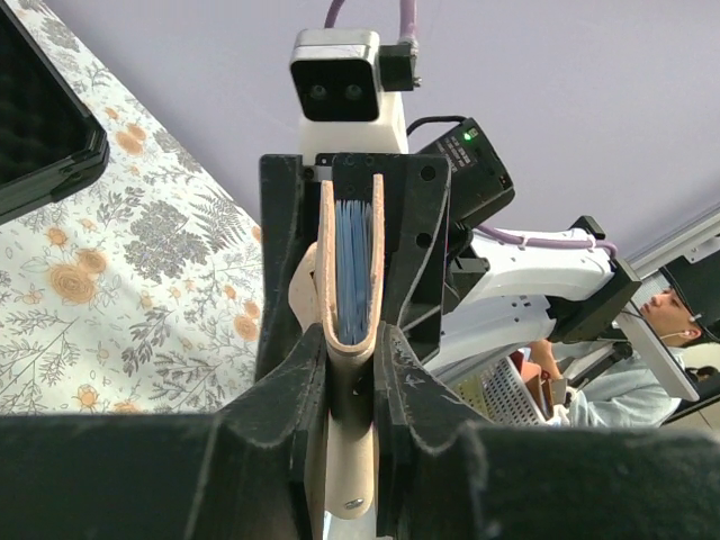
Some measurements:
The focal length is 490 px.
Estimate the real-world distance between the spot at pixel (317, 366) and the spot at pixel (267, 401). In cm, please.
~2.1cm
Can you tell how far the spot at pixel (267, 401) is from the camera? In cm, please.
~8.5cm
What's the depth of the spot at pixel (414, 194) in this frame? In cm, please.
~22.9cm
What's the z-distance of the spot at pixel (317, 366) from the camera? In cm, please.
~10.5cm
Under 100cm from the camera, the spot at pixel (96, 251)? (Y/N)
Y
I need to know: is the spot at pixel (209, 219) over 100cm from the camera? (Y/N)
N
